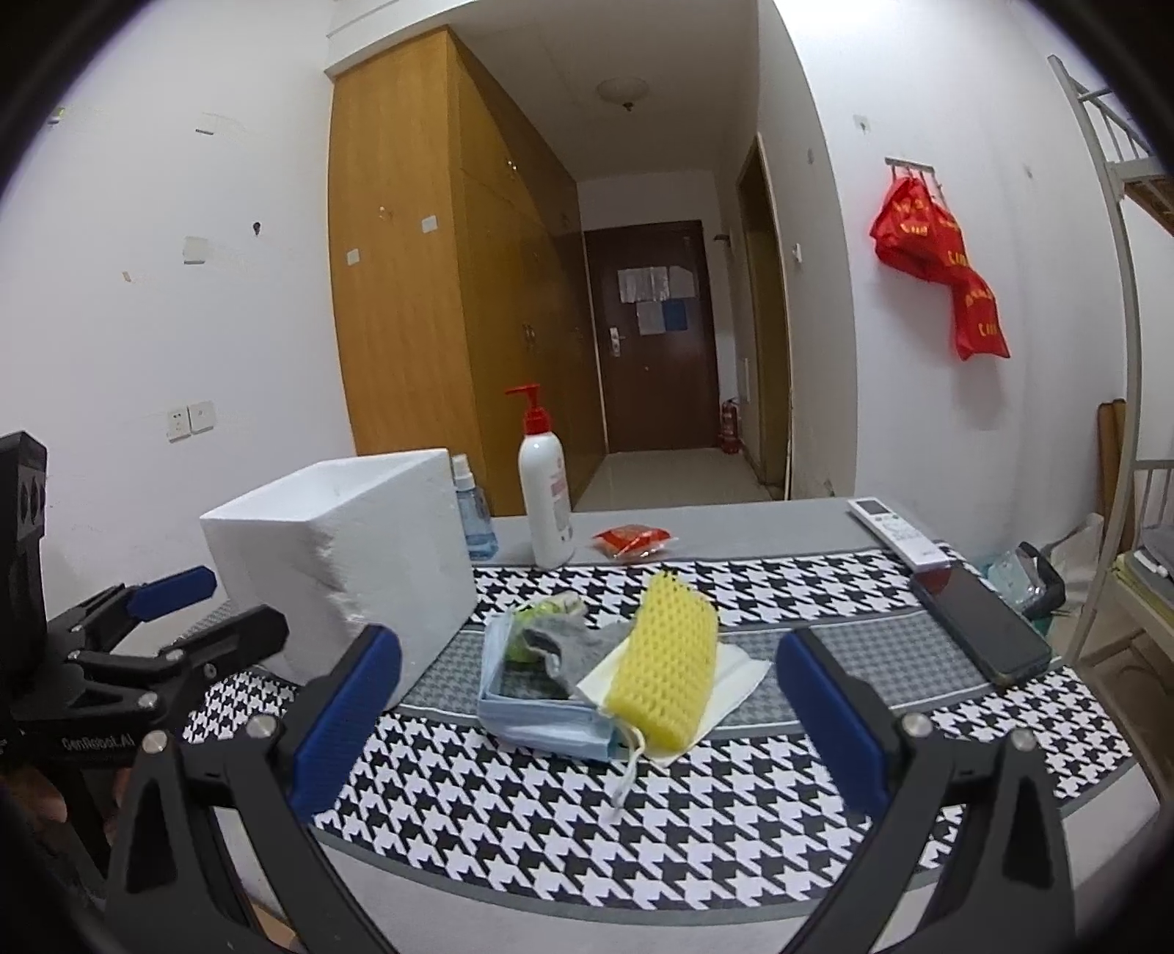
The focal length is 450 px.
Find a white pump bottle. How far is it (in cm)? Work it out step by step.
Location: (545, 498)
Endpoints: (529, 384), (557, 567)
Span in the image = √((557 − 529)² + (567 − 384)²) = 185 px
Real span ≈ 20.0 cm
Distance from the camera = focal length × real span ÷ span in the image = 450 × 20.0 ÷ 185 = 48.6 cm
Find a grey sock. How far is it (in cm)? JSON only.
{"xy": [579, 652], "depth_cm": 31.3}
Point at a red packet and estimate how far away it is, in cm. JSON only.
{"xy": [635, 539], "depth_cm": 48.4}
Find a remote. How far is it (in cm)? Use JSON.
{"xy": [898, 532], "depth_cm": 41.8}
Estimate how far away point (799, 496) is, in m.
1.976
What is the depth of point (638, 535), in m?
0.494
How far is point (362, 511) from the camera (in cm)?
27.8
